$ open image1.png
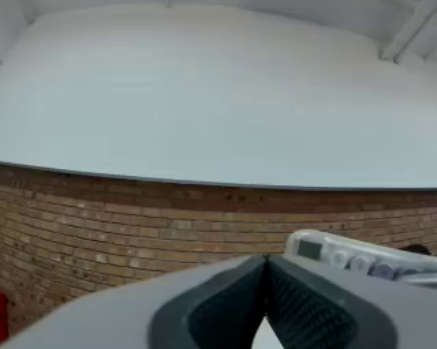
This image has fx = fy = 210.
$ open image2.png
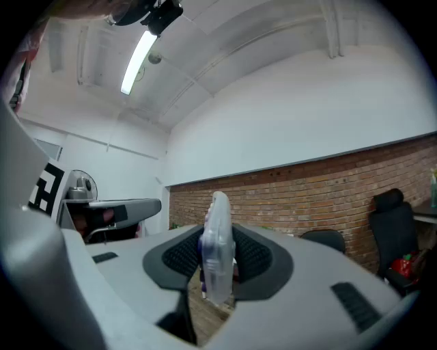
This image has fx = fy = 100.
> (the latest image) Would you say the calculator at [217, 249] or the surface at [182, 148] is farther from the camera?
The surface at [182, 148]
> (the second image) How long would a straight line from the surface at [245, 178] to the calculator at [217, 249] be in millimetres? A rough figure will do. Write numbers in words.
One thousand one hundred eighty-eight millimetres
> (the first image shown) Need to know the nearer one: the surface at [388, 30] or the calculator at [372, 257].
The calculator at [372, 257]
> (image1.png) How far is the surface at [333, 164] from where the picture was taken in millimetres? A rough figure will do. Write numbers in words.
One thousand one hundred millimetres
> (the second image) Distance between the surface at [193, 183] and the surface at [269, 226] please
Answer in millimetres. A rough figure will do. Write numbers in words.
One thousand three hundred eighty-four millimetres
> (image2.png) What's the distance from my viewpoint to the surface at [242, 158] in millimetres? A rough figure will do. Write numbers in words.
One thousand one hundred thirty-two millimetres
